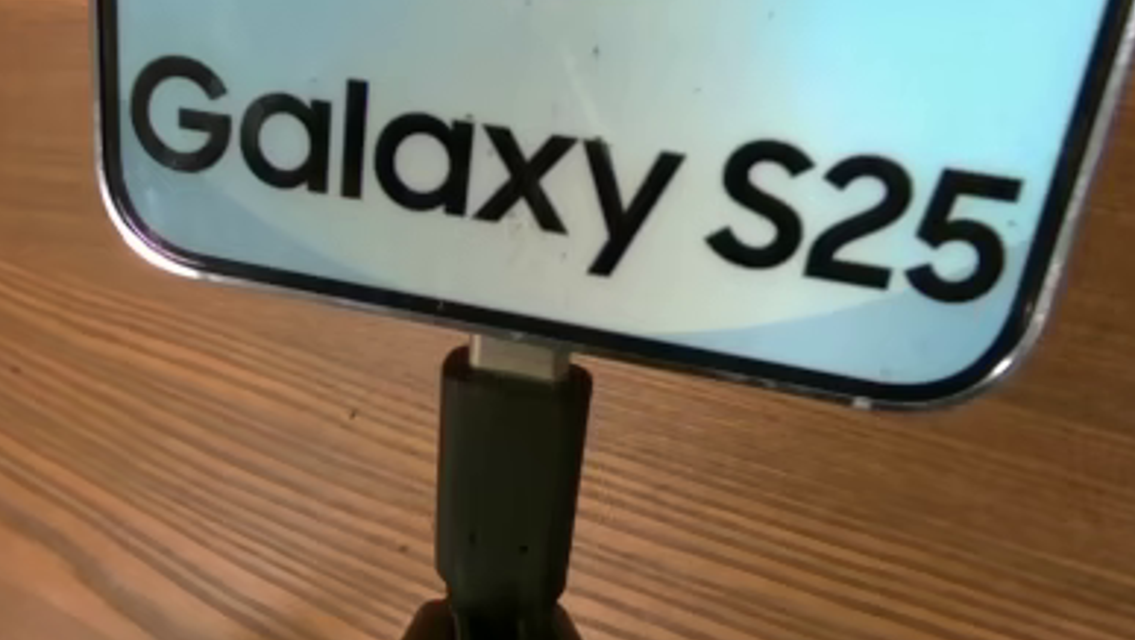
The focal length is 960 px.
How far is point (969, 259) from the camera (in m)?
0.061
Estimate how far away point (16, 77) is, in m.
0.464
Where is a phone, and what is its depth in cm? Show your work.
Pixel: (617, 60)
Opposite edges: (101, 89), (1118, 89)
Span in pixels = 1118 - 101 = 1017 px
Actual span: about 6.9 cm
Depth = focal length * actual span / span in pixels = 960 * 6.9 / 1017 = 6.5 cm
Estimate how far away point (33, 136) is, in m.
0.456
